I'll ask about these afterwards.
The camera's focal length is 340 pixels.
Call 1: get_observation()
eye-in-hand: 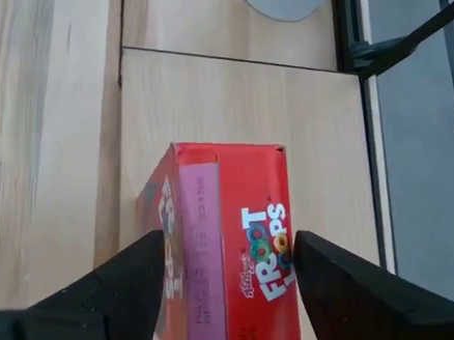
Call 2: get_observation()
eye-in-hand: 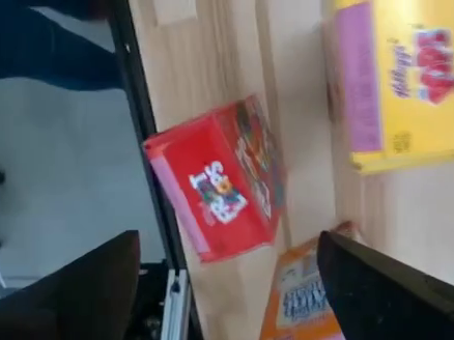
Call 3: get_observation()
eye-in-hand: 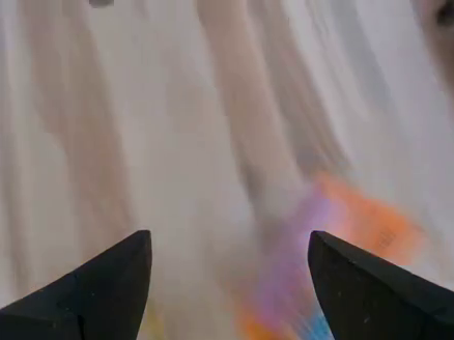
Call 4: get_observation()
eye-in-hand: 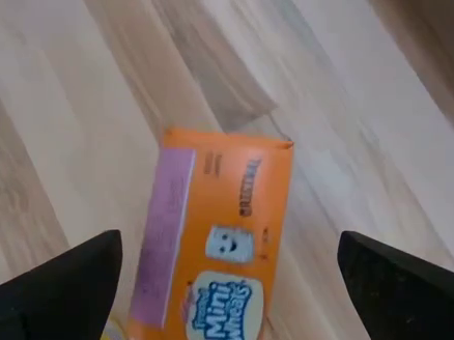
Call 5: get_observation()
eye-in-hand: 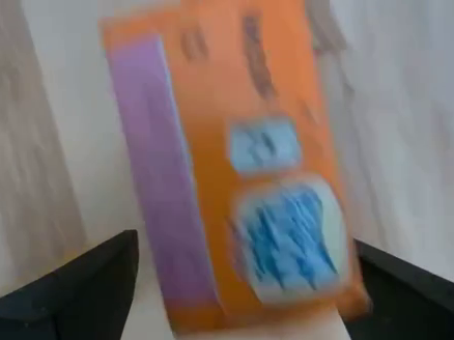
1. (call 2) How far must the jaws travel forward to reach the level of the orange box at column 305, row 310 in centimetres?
6.7 cm along the approach axis.
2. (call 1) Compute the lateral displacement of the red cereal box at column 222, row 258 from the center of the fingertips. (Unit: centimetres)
About 0.4 cm left.
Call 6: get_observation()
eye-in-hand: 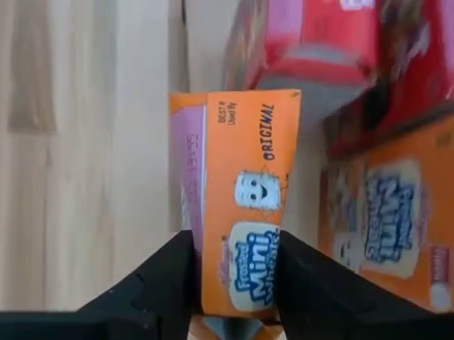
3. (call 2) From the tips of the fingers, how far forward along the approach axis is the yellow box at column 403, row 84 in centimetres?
The yellow box at column 403, row 84 is 3.2 cm ahead.
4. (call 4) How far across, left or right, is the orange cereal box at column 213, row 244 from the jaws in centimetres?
For the orange cereal box at column 213, row 244: 0.6 cm left.
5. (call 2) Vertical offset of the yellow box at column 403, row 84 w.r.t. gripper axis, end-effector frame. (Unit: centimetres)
4.8 cm up relative to the gripper axis.
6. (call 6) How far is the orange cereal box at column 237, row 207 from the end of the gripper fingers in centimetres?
Estimated at 2.6 cm.
